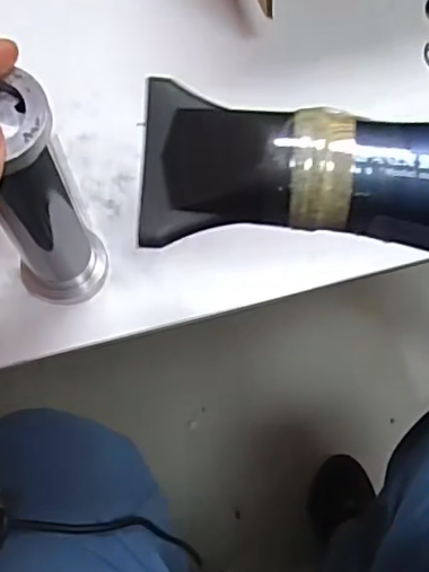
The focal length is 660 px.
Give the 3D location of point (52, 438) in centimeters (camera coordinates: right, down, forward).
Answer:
(-14.5, 13.8, 59.0)

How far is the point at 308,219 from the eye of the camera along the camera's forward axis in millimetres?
268

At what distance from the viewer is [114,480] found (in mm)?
615

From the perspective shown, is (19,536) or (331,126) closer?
(331,126)

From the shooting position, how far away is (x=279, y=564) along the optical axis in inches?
38.58

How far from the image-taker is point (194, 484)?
101.3 cm

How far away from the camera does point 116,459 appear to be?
2.038ft

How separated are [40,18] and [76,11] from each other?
25mm

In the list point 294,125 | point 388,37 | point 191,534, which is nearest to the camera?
point 294,125

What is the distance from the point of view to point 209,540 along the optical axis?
3.214 feet

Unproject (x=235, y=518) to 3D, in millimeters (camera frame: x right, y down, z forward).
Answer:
(32, 366, 1001)

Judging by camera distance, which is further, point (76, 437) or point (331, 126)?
point (76, 437)

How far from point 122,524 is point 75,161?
0.976 feet

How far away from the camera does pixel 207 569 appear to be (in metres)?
0.96

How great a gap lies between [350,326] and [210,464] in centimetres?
33.7

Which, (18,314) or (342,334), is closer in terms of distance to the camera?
(18,314)

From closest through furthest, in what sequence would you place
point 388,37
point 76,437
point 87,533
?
point 388,37 < point 87,533 < point 76,437

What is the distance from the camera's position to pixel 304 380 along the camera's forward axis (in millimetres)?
1101

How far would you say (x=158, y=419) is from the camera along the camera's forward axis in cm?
106.3

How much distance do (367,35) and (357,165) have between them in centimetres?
24.3

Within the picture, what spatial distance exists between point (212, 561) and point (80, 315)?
27.89 inches

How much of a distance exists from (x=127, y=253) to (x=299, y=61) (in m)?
0.18

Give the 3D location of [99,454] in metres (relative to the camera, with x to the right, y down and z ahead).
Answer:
(-0.107, 0.159, 0.612)
